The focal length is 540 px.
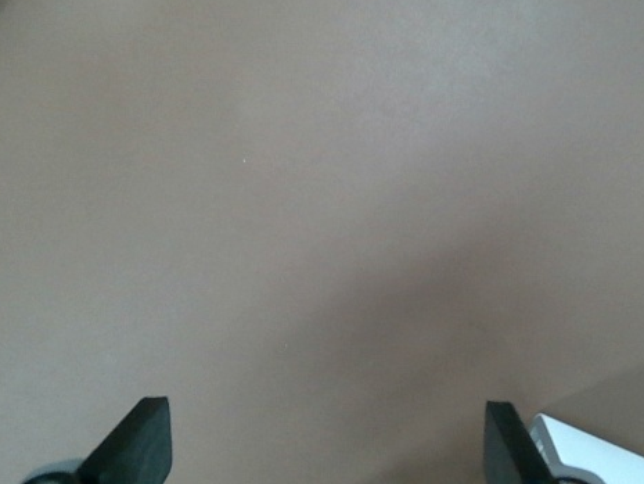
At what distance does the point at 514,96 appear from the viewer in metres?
0.40

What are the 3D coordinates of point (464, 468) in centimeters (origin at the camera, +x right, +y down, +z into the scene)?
(12.7, 20.1, 47.4)

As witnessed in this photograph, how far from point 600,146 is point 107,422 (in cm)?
50.7

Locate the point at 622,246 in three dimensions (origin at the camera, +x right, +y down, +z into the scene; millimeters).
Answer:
(241, 4, 410)

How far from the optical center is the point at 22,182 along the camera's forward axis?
1.643 feet

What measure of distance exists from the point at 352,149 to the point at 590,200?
0.20 m

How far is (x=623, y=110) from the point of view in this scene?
1.277 feet

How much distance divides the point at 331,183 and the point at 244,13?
154 mm

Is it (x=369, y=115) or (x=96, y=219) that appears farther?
(x=96, y=219)

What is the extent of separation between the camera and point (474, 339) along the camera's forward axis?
17.67 inches

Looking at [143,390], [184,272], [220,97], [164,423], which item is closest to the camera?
[164,423]

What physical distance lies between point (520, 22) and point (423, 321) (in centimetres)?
25.2

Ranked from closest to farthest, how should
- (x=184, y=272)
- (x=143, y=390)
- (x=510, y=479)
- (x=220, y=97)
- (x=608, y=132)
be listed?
1. (x=510, y=479)
2. (x=608, y=132)
3. (x=220, y=97)
4. (x=184, y=272)
5. (x=143, y=390)

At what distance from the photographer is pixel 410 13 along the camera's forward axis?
40.6cm

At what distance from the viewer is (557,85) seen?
0.40 metres

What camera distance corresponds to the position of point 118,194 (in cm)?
48.5

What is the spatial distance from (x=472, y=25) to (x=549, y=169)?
128 millimetres

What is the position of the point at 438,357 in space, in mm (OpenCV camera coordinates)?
(101, 99, 458)

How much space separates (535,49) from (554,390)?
0.28 m

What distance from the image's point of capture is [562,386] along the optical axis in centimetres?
44.2

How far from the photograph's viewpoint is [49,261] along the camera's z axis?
0.51 metres

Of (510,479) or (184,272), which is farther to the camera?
(184,272)

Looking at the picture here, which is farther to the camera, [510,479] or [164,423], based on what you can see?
[164,423]
